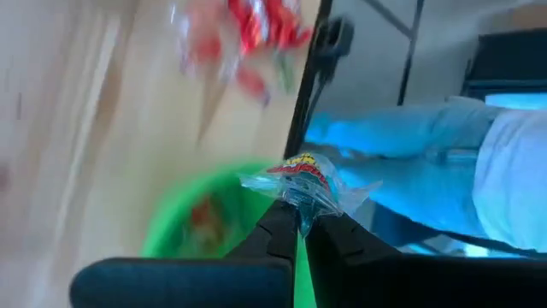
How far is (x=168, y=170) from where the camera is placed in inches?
11.83

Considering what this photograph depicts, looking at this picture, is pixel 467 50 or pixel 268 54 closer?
pixel 268 54

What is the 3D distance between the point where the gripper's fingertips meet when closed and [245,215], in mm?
255

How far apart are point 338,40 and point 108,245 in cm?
35.5

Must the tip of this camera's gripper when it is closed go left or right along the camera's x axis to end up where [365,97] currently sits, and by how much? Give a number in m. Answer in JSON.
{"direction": "right", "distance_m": 0.551}

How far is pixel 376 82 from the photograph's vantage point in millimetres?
1760

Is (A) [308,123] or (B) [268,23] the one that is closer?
(B) [268,23]

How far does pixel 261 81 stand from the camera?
35.7cm

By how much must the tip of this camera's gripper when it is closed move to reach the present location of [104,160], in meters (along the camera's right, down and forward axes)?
(-0.175, -0.015, 0.156)

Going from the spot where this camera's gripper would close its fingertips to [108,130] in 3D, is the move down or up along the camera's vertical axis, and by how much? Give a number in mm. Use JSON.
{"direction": "up", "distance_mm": 44}

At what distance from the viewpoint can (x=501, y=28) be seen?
270.2cm

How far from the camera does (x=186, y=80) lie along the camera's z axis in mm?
302

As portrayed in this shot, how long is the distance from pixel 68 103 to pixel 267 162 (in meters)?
0.223

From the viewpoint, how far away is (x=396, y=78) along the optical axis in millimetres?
1874

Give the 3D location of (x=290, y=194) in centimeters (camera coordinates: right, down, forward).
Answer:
(0.5, 1.3, 9.7)

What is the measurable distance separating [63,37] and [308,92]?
0.285 m

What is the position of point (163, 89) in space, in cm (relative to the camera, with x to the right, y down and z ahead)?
(-11.7, -7.0, 29.0)

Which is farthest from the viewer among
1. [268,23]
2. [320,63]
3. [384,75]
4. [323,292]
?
[384,75]

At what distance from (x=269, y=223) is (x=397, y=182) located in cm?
84.7

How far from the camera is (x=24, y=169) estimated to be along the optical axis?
0.232m

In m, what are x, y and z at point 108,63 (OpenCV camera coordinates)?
(-0.157, -0.088, 0.260)

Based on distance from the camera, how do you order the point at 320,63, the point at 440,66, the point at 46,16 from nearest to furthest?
the point at 46,16, the point at 320,63, the point at 440,66

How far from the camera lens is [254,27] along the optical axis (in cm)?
32.3

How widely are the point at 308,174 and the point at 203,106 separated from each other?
0.238 metres

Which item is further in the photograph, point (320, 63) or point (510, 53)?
point (510, 53)

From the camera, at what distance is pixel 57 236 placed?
24.9cm

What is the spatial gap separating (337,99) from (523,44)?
78.49 inches
